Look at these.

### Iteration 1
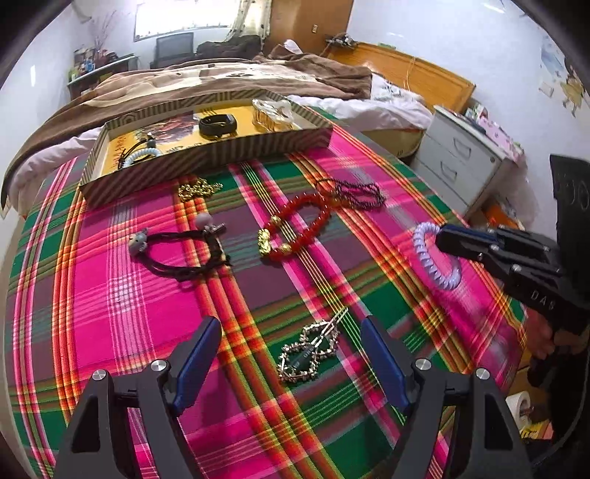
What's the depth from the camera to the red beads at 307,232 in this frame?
The red beads at 307,232 lie at roughly 19 cm from the camera.
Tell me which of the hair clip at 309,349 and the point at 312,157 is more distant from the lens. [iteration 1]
In terms of distance to the camera, between the hair clip at 309,349 and the point at 312,157 the larger belongs to the point at 312,157.
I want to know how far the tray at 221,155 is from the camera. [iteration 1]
Seen from the camera, the tray at 221,155 lies at a depth of 22 cm.

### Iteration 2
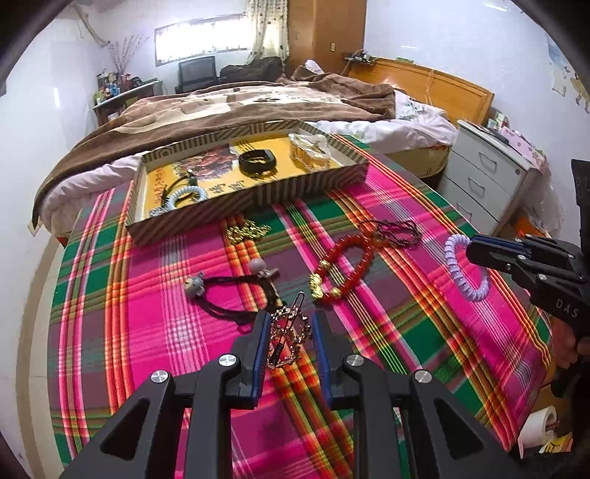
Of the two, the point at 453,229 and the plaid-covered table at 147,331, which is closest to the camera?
Between the point at 453,229 and the plaid-covered table at 147,331, the one that comes first in depth is the plaid-covered table at 147,331.
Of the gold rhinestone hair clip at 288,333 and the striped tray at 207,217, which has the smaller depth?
Of the gold rhinestone hair clip at 288,333 and the striped tray at 207,217, nearest the camera position is the gold rhinestone hair clip.
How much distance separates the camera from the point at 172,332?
Measured from the camera, the point at 172,332 is 16 cm away.

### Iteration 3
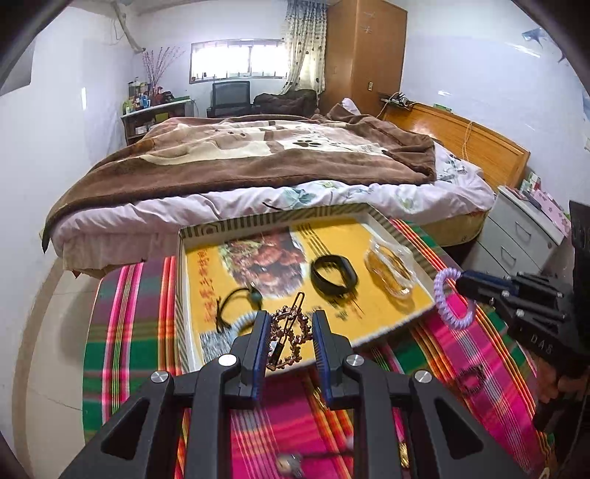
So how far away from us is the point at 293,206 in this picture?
Relative to the camera, the point at 293,206 sits at a depth of 57 cm.
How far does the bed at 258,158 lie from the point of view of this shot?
From where the picture was taken, the bed at 258,158 is about 76 cm away.

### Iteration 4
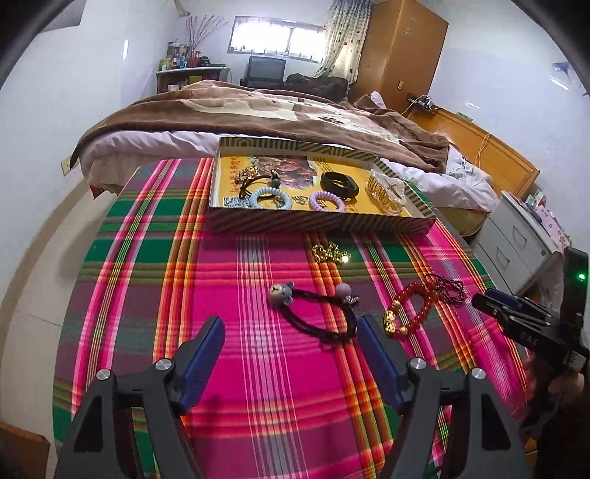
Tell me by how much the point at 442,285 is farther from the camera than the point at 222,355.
Relative to the camera, the point at 442,285 is deeper than the point at 222,355 by 8 cm.
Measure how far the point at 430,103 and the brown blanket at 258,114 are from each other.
The distance of the point at 430,103 from the brown blanket at 258,114 is about 171 cm.
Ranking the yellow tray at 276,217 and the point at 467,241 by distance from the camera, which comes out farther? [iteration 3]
Of the yellow tray at 276,217 and the point at 467,241, the one sitting further away is the point at 467,241.

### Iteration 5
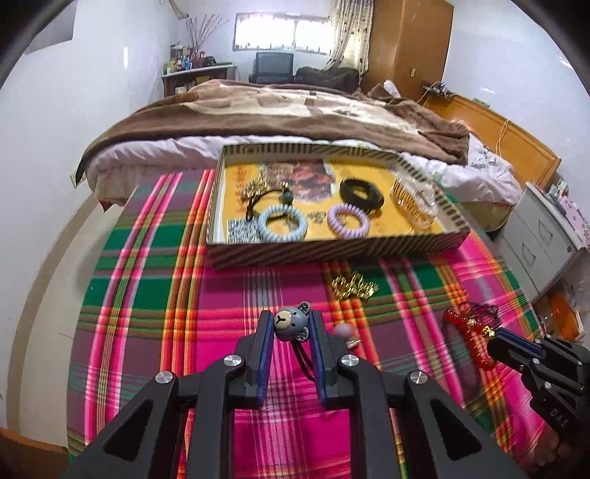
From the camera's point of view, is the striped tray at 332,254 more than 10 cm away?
yep
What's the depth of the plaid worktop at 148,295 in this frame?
The plaid worktop at 148,295 has a depth from the camera of 18 cm.
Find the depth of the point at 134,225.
The z-distance from the camera to the point at 134,225 is 23 cm.
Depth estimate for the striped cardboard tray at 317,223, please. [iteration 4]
The estimated depth of the striped cardboard tray at 317,223 from the camera is 25 cm.
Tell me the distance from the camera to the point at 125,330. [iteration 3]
In camera coordinates, the point at 125,330 has a depth of 21 cm.
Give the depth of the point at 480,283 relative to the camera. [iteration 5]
The z-distance from the camera to the point at 480,283 is 22 cm.
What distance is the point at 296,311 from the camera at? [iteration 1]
The estimated depth of the point at 296,311 from the camera is 15 cm.
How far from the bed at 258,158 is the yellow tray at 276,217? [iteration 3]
Measured point to point, the yellow tray at 276,217 and the bed at 258,158 are 52 cm apart.
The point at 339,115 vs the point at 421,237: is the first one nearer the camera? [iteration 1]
nope
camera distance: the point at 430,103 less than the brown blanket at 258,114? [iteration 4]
nope
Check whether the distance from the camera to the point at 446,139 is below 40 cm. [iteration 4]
nope
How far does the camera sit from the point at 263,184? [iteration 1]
The photo places the point at 263,184 at a depth of 23 cm.
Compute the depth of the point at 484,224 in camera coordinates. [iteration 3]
The z-distance from the camera to the point at 484,224 is 79 cm.
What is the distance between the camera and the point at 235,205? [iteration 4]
As far as I can tell, the point at 235,205 is 27 cm from the camera.
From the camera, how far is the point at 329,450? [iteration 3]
From the lens, the point at 329,450 is about 14 cm away.
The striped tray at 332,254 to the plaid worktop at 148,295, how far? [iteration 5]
Straight-line distance, the striped tray at 332,254 to the plaid worktop at 148,295: 18 cm.
